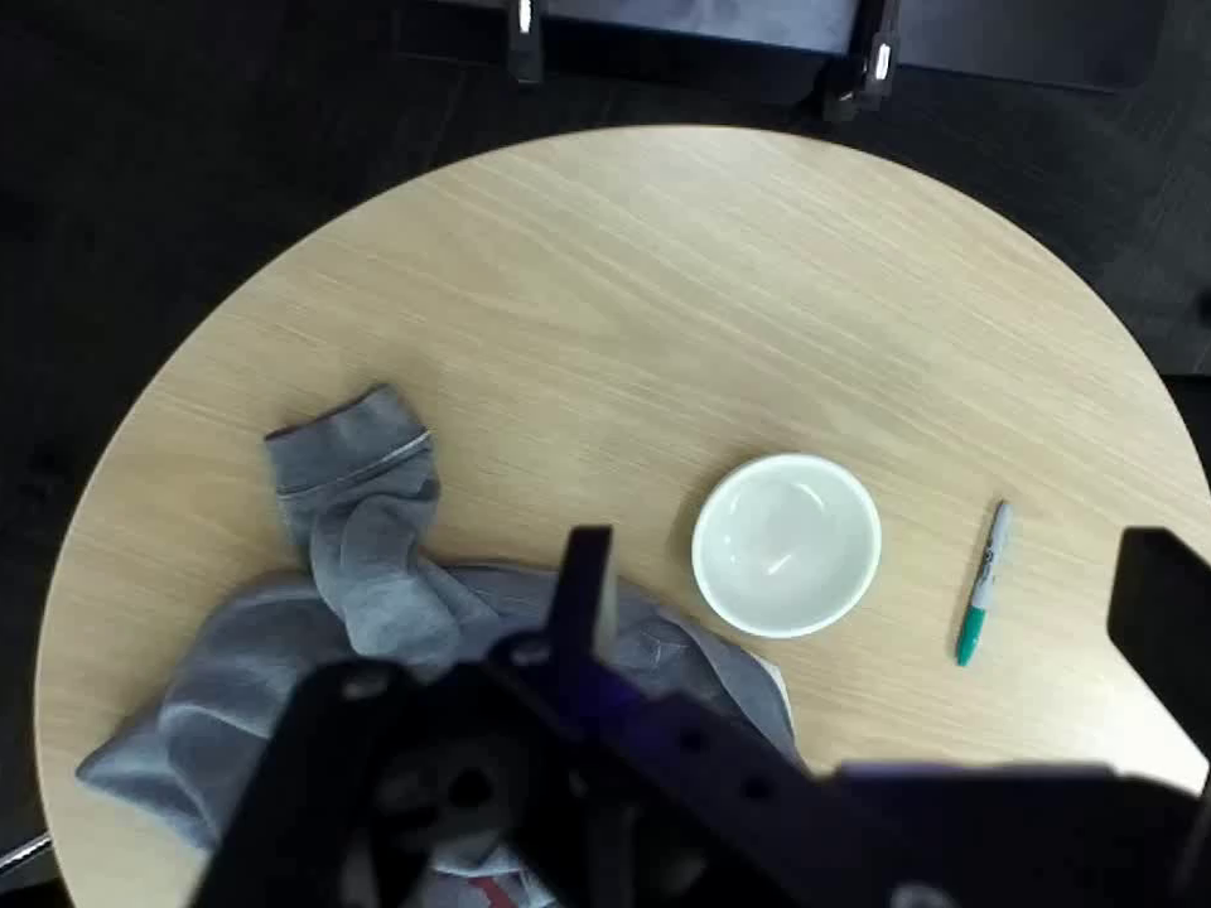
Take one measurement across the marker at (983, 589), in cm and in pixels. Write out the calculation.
Physical size ~ 13.2 cm
Opposite edges: (963, 666), (1007, 502)
Size in the image = sqrt((1007 - 963)**2 + (666 - 502)**2) = 170 px
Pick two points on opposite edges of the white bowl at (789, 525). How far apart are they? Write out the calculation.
Physical size ~ 12.7 cm
Opposite edges: (693, 546), (879, 546)
Size in the image = 879 - 693 = 186 px
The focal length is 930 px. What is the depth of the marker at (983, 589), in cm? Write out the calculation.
Distance from the camera = focal length * physical size / size in the image = 930 * 13.2 / 170 = 72.2 cm
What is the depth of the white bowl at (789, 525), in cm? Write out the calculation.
Distance from the camera = focal length * physical size / size in the image = 930 * 12.7 / 186 = 63.5 cm
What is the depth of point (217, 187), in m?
1.255
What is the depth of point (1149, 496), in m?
0.725
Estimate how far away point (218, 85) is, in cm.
122.4
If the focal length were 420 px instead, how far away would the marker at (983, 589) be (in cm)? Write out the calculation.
Distance from the camera = focal length * physical size / size in the image = 420 * 13.2 / 170 = 32.6 cm
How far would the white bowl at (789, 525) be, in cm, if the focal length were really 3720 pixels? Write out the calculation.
Distance from the camera = focal length * physical size / size in the image = 3720 * 12.7 / 186 = 254.0 cm
